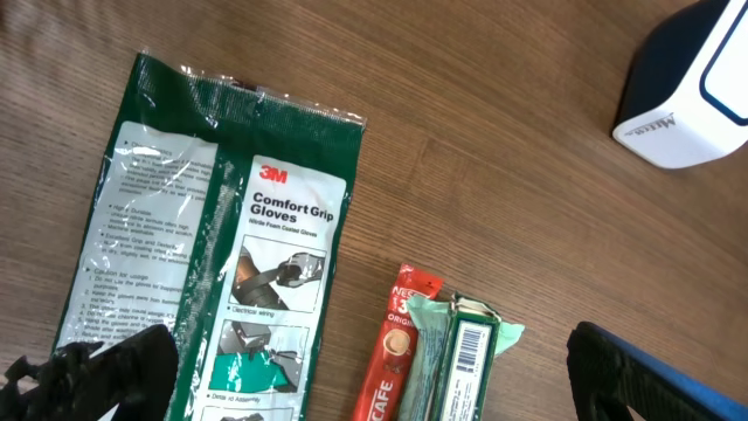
### When laying out callouts, which side of the scanner seen at (690, 87), left or right, is farther from the gripper?
Right.

### Would the centre of the photo get closer to the scanner seen at (690, 87) if the scanner seen at (690, 87) were nudged slightly leftward?
Yes.

